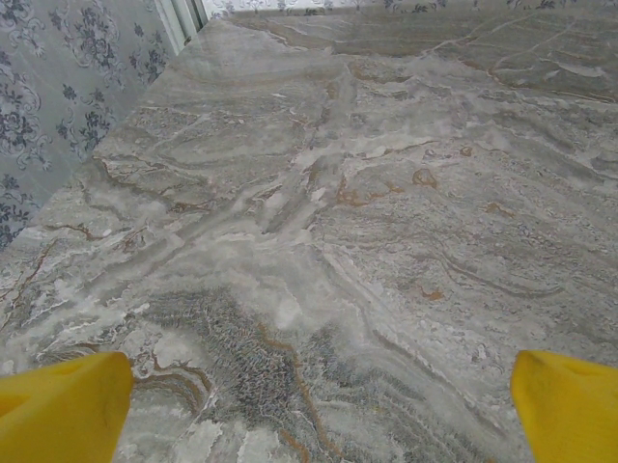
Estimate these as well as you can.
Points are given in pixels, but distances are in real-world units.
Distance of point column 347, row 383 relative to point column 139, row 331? The actual distance between point column 139, row 331 and point column 347, row 383 is close to 3.9 in.
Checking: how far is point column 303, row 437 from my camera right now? The photo places point column 303, row 437 at a depth of 5.5 in.
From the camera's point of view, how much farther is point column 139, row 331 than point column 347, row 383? Measured from the camera, point column 139, row 331 sits behind point column 347, row 383 by 1.0 in.
